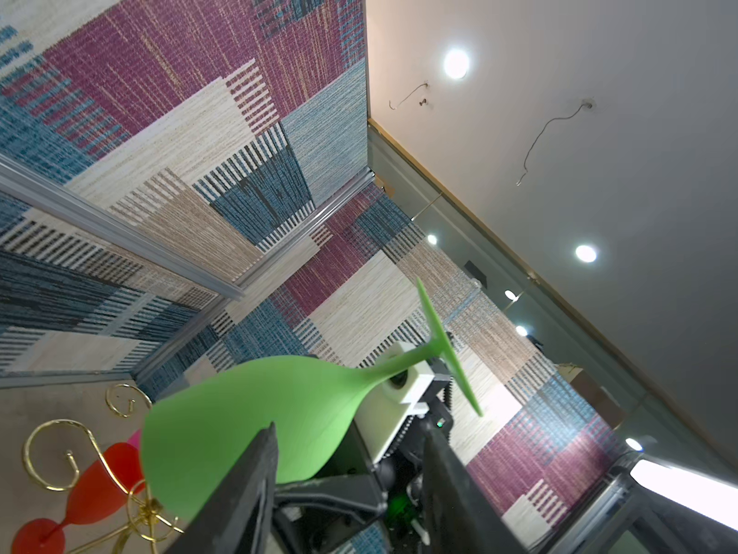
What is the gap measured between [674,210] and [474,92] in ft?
3.941

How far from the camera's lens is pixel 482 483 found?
0.835 m

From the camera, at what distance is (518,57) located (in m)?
1.628

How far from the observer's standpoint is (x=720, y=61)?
1132mm

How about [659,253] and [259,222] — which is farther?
[659,253]

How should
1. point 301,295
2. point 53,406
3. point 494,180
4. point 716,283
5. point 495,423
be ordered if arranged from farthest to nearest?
point 494,180 > point 716,283 > point 301,295 > point 495,423 > point 53,406

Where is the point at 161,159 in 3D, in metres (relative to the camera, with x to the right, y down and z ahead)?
(-0.348, -0.184, 0.496)

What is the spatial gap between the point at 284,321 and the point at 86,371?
20.02 inches

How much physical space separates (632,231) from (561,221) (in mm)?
397

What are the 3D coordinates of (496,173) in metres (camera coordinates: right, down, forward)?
(0.910, -0.705, 2.282)

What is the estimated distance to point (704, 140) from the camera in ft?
4.291

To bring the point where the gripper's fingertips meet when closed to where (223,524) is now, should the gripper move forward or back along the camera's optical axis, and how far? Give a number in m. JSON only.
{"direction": "back", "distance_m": 0.036}

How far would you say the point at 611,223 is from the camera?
1854 millimetres

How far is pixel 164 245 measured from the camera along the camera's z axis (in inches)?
23.68

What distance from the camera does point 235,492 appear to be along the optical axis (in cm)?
6.7

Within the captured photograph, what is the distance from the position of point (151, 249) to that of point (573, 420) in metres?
1.070

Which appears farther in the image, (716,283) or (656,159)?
(716,283)

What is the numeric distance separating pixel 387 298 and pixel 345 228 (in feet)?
0.847

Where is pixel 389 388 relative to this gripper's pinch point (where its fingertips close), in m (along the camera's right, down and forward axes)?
(0.019, 0.028, 0.133)

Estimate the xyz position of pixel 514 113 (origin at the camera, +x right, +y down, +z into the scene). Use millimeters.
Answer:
(853, -907, 1861)

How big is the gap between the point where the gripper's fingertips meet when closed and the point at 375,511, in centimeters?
12.8

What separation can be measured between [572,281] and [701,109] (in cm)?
133.2

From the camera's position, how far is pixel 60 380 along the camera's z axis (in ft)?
2.209

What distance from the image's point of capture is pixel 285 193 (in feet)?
2.634

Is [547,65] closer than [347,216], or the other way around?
[347,216]

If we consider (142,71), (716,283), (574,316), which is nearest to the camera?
(142,71)

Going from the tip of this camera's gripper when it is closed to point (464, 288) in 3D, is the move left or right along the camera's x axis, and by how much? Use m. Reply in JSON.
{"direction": "right", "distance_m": 0.282}
